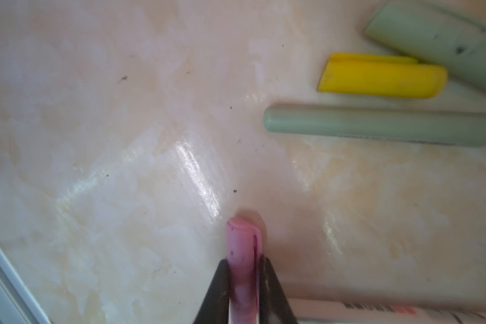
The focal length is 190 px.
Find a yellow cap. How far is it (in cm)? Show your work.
Pixel: (355, 73)
Edges: (324, 71), (446, 79)
Size in pixels = sqrt((446 - 324)^2 + (79 - 71)^2) = 122 px
Real size ≈ 4.2 cm
Depth = focal length * real size / size in pixels = 190 * 4.2 / 122 = 6.5 cm
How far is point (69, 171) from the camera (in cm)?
10.5
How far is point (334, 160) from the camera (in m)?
0.08
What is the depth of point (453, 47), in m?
0.06
